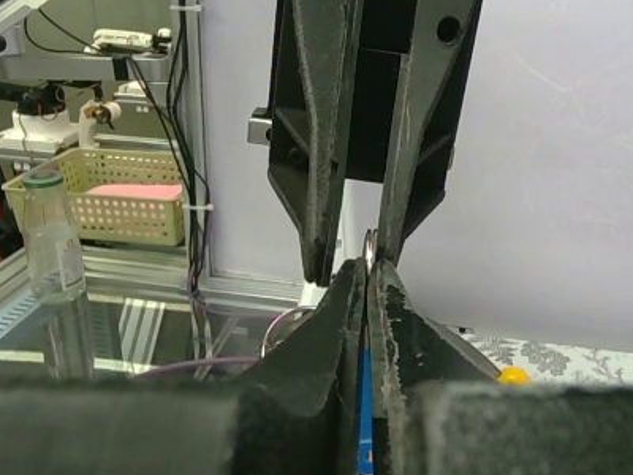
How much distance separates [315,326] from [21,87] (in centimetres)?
145.7

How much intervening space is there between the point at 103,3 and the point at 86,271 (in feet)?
5.780

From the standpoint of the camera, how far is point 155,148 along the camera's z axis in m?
1.402

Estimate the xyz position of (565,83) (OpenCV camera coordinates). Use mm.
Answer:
(297, -184, 704)

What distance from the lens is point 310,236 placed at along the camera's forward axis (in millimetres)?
166

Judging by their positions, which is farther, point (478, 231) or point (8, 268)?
point (8, 268)

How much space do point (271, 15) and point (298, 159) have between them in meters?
0.569

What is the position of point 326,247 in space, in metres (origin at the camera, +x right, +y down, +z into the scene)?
(0.003, 0.003, 0.165)

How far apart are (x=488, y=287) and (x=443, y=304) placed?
0.067 m

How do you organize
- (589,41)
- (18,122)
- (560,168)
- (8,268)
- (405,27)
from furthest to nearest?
(18,122) > (8,268) > (560,168) > (589,41) > (405,27)

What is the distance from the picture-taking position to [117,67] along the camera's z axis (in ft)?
2.571

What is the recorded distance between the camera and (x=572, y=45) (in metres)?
0.685

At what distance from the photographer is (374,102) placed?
0.218 meters

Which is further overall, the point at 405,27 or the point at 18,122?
the point at 18,122

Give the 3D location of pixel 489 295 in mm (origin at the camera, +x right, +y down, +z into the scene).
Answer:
(238, 79, 838)

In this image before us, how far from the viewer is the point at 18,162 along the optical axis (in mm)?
1360

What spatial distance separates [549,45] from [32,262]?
697 millimetres

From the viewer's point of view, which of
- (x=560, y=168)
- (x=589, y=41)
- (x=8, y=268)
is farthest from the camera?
(x=8, y=268)

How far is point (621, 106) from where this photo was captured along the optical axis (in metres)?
0.700

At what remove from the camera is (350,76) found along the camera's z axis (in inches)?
7.09

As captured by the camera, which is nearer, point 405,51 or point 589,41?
point 405,51

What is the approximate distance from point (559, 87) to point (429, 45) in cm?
59.5

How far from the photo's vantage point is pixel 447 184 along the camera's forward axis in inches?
31.06
